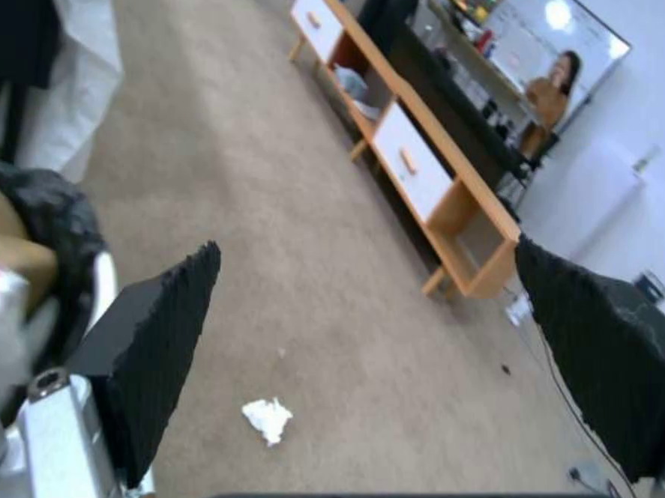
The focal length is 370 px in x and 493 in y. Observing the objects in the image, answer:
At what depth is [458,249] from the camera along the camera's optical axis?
67.24 inches

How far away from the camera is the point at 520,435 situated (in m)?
1.380

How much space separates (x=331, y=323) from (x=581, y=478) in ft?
3.820

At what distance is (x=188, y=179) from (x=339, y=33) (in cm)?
129.9

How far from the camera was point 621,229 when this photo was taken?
3.427 meters

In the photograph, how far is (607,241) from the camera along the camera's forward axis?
3.494 meters

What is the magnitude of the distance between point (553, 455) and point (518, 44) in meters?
3.034

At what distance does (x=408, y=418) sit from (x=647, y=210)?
3601 mm

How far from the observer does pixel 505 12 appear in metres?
3.552

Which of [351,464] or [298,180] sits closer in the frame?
[351,464]

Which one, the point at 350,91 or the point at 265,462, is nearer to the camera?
the point at 265,462

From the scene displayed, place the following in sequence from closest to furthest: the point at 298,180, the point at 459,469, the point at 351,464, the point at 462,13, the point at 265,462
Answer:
the point at 265,462 → the point at 351,464 → the point at 459,469 → the point at 298,180 → the point at 462,13

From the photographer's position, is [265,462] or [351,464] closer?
[265,462]

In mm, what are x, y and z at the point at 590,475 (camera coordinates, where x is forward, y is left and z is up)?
(1439, -1057, -697)

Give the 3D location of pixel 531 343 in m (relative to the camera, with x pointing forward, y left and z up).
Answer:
(2.084, -1.168, -0.416)

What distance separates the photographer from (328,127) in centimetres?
204.0

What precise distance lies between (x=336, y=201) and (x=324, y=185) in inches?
3.21

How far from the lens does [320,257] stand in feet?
4.106

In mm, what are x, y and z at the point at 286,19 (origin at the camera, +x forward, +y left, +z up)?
(2833, 358, 1330)

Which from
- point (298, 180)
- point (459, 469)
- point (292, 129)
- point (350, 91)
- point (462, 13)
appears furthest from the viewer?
point (462, 13)

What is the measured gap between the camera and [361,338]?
1.126 meters

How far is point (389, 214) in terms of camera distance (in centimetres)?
185.3

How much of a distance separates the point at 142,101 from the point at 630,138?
414.1cm
